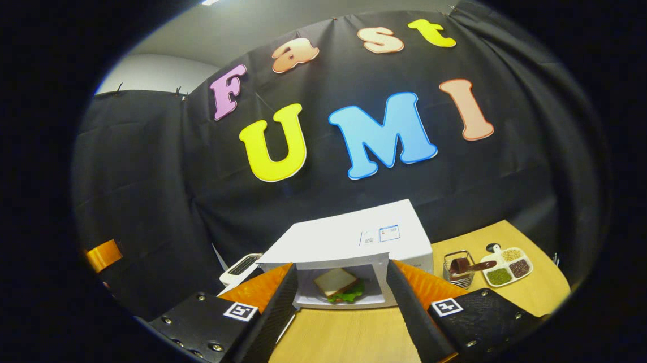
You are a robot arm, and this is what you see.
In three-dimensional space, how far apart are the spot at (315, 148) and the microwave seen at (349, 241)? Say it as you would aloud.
sixteen inches
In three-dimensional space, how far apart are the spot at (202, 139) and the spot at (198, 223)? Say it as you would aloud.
twenty inches
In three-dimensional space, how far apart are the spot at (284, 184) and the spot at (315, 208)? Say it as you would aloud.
six inches
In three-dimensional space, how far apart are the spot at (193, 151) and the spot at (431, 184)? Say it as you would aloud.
forty-six inches
